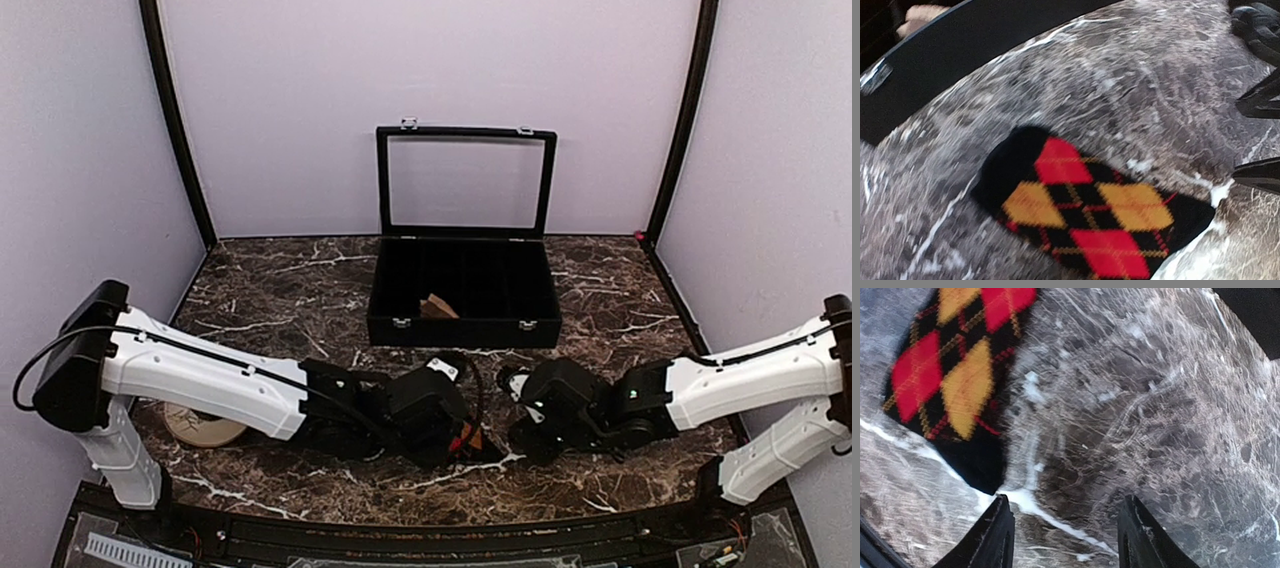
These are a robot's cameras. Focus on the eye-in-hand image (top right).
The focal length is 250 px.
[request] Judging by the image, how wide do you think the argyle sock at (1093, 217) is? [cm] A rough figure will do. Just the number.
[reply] 7
